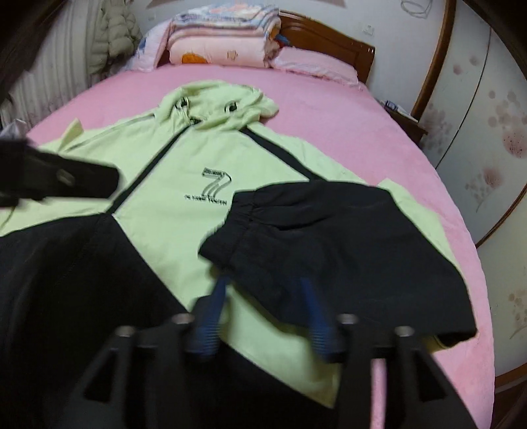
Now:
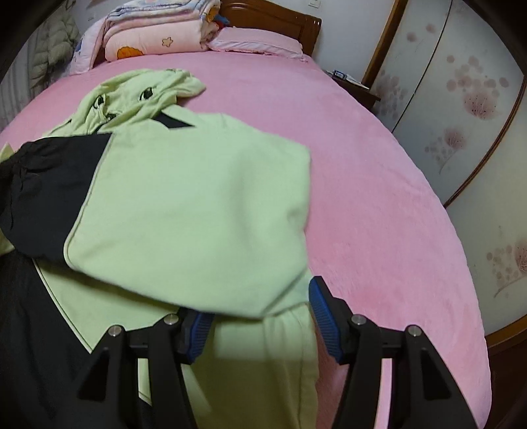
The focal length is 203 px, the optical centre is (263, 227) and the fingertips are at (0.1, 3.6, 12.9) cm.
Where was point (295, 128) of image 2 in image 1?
[357, 157]
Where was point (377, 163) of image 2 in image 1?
[419, 194]
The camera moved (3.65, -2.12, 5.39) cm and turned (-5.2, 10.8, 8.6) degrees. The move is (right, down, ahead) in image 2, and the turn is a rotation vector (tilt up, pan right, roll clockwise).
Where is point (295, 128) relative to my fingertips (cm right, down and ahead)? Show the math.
Match in image 1: (357, 157)
Lens distortion: too large to triangulate
Depth ≈ 28.3 cm
Right of the camera ≈ 5.0 cm
Down from the camera ≈ -15.2 cm
From the fingertips = (right, down, depth) - fingertips = (5.0, -15.2, 28.3) - (0.1, 3.6, 12.9) = (4.9, -18.8, 15.4) cm
Between the fingers? no
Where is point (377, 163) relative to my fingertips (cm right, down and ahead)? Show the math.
Match in image 1: (419, 194)
Lens distortion: too large to triangulate
Depth ≈ 27.3 cm
Right of the camera ≈ 18.1 cm
Down from the camera ≈ -10.2 cm
From the fingertips = (right, down, depth) - fingertips = (18.1, -10.2, 27.3) - (0.1, 3.6, 12.9) = (18.0, -13.8, 14.4) cm
Between the fingers? no
